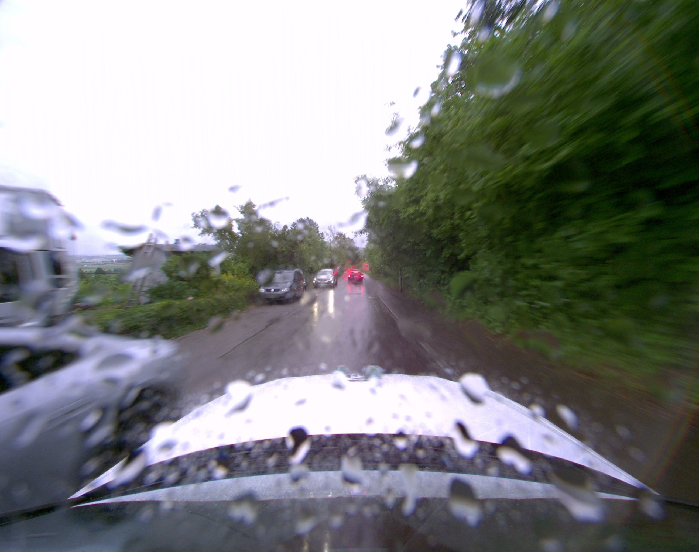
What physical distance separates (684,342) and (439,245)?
20.8 feet

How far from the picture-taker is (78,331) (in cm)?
180

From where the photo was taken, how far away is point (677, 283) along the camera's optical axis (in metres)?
2.86

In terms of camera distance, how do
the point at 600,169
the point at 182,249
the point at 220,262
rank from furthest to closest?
1. the point at 220,262
2. the point at 182,249
3. the point at 600,169

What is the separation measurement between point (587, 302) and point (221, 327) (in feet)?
26.8

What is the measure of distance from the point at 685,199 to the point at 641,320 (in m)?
1.63

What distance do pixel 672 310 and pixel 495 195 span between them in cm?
353

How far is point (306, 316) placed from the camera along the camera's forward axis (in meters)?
8.85

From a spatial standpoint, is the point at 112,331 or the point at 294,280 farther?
the point at 294,280

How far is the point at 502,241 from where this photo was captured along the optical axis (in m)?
5.76

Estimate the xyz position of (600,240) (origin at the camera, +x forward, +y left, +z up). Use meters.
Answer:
(3.67, -3.46, 0.47)

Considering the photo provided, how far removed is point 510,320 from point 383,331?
281cm

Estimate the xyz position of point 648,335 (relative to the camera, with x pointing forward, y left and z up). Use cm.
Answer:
(300, -337, -70)

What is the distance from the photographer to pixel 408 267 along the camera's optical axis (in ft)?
41.8

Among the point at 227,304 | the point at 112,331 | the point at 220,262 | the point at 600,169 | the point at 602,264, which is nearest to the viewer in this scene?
the point at 112,331

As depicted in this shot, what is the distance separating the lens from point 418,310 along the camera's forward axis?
29.7 ft

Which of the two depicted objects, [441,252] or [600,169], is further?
[441,252]

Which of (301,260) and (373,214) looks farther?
(301,260)

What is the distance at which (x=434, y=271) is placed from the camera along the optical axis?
32.8 ft

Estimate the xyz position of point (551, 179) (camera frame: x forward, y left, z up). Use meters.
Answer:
(3.95, -2.98, 1.42)

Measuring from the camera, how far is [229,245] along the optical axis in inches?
713

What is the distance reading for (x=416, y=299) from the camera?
40.6 feet

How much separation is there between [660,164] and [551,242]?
185cm
